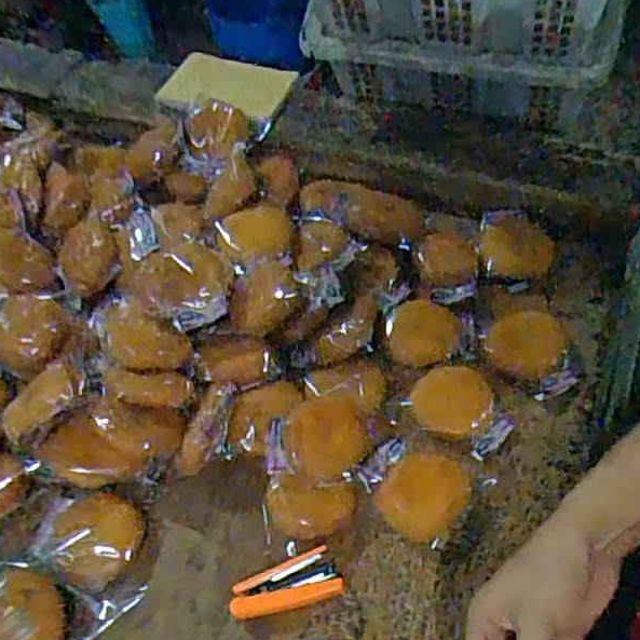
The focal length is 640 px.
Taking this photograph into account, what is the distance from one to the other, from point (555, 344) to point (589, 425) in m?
0.101

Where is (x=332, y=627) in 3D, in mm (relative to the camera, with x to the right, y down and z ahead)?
(12, 271, 537)

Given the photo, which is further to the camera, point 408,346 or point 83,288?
point 83,288

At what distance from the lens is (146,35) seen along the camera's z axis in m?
1.087

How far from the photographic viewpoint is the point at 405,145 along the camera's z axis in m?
0.840

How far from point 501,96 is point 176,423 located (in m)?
0.522

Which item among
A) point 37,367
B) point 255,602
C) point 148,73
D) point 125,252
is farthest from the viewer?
point 148,73

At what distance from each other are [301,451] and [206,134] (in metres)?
0.441

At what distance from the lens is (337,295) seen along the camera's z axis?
0.679 metres

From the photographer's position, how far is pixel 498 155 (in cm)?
82.6

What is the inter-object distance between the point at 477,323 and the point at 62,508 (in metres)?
0.460

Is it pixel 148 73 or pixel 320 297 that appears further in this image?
pixel 148 73

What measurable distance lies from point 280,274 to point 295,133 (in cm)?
23.8

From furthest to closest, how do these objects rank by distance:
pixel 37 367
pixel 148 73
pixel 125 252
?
pixel 148 73 → pixel 125 252 → pixel 37 367

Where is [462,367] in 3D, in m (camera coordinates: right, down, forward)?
(0.153, 0.052, 0.670)

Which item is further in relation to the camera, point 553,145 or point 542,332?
point 553,145

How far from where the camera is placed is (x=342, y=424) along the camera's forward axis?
2.022ft

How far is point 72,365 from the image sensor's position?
0.695 m

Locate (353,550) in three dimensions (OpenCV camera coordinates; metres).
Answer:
(0.032, 0.214, 0.571)

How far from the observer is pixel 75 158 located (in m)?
0.907

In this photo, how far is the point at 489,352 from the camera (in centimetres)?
68.1

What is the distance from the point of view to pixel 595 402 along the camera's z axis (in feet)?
2.083

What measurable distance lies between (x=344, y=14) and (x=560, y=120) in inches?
10.87
